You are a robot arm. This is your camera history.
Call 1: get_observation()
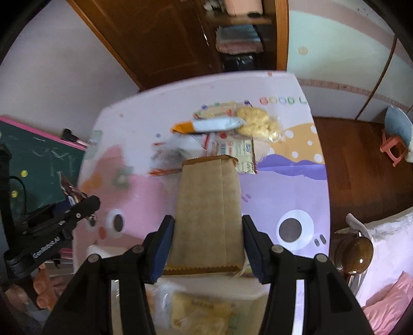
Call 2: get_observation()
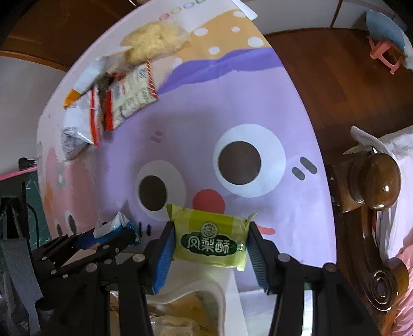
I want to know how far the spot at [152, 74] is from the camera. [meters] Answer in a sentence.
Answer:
Its depth is about 0.179 m.
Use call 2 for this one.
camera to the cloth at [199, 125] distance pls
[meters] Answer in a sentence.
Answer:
It's about 0.160 m away.
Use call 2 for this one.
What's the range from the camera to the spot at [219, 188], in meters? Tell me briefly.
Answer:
Roughly 0.155 m.
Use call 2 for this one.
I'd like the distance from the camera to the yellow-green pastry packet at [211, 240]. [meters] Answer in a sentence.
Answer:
It's 0.101 m away.
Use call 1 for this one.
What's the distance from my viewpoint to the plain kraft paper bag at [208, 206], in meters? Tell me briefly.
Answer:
Depth: 0.127 m.
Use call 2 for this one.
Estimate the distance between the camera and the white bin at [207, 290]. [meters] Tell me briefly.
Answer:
0.090 m.
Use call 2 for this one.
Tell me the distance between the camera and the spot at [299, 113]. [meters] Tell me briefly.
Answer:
Looks like 0.132 m.
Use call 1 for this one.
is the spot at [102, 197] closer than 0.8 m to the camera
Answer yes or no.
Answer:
yes
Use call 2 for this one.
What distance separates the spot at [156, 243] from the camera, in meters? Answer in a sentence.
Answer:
That's 0.091 m.
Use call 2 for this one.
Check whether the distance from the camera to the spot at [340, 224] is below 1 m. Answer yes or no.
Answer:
yes
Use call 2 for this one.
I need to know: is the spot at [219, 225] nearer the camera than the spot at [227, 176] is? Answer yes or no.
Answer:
yes
